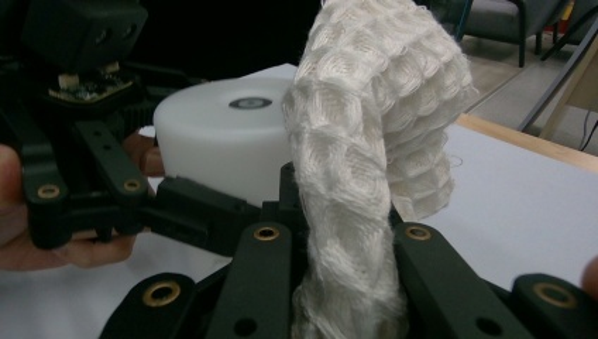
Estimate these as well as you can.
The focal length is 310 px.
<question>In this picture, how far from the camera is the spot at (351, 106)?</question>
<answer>7.0 cm</answer>
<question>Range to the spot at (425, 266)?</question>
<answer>6.3 cm</answer>
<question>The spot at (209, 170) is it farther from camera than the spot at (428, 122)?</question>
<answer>yep</answer>
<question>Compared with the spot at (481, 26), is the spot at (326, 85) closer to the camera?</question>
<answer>yep</answer>
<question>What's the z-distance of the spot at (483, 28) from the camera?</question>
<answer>258.3 cm</answer>
